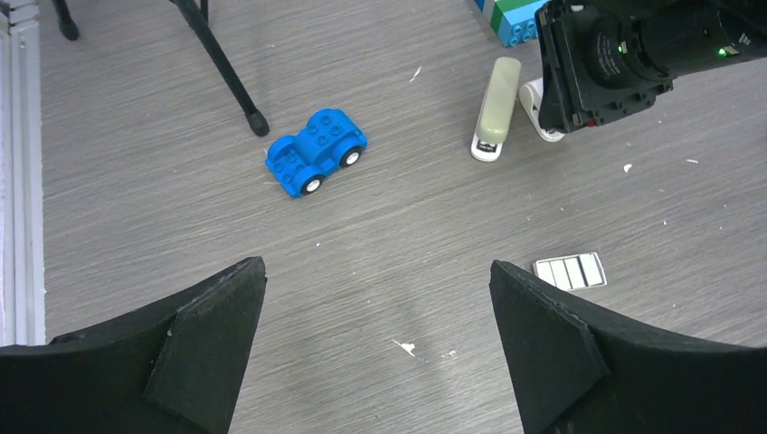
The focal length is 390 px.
How long is the blue toy car, measured along its longest visible side? Give it in centimeters. Use a full sentence.
=> The span of the blue toy car along its longest direction is 9.1 centimeters.
How much distance lies between the white clip at pixel [531, 90] and the blue toy car at pixel [307, 155], point to point? Give it in centimeters. Use a full sentence.
=> A straight line from the white clip at pixel [531, 90] to the blue toy car at pixel [307, 155] would be 23.3 centimeters long.
Would you mind estimating how wide the blue toy car is? Give it in centimeters. Use a full sentence.
=> The real width of the blue toy car is roughly 4.9 centimeters.
